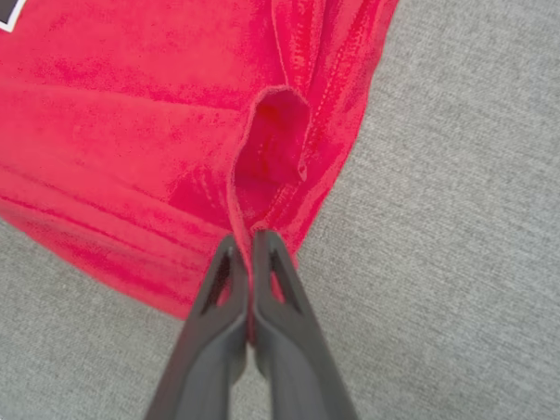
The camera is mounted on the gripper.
The camera's distance to the spot at (424, 182) comes out to 17 cm.
In this image, the depth of the spot at (4, 259) is roughly 17 cm.
The nearer to the camera, of the spot at (313, 362) and the spot at (137, 85), is the spot at (313, 362).
Along the camera's viewing axis, the spot at (169, 159) is 16 cm out.
